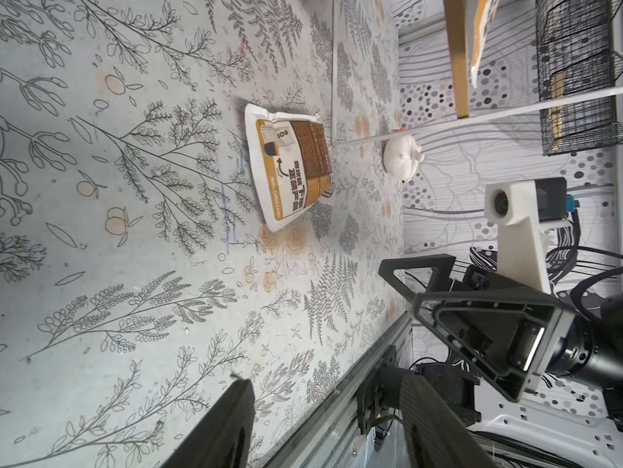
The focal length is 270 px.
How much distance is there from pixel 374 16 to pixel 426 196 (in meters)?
0.423

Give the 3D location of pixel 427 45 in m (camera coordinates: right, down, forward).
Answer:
(0.325, -0.491, 0.737)

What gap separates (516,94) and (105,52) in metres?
0.822

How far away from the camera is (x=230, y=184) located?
0.692 ft

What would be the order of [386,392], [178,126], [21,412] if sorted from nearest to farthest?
[21,412] → [178,126] → [386,392]

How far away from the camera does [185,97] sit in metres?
0.182

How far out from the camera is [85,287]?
0.134 meters

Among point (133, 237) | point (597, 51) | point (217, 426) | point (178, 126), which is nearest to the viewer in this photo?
point (217, 426)

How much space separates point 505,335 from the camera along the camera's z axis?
0.544ft

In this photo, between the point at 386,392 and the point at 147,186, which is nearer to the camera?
the point at 147,186

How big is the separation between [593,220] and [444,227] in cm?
30.3

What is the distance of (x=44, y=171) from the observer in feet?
0.406

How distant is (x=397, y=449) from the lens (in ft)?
1.804

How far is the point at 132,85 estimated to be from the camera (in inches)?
6.10

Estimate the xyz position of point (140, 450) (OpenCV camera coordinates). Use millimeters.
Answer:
(-94, 112, 151)

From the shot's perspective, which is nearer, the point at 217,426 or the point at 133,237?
the point at 217,426

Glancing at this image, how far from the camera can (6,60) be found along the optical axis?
11.6 centimetres

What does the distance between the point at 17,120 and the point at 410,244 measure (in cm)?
77.2

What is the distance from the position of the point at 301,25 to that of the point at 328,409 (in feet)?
1.388

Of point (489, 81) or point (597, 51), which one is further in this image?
point (489, 81)

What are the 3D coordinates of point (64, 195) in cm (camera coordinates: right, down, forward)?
(-11.4, -1.7, 12.9)

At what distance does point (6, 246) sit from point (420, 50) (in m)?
0.909

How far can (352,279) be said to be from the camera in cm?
40.7
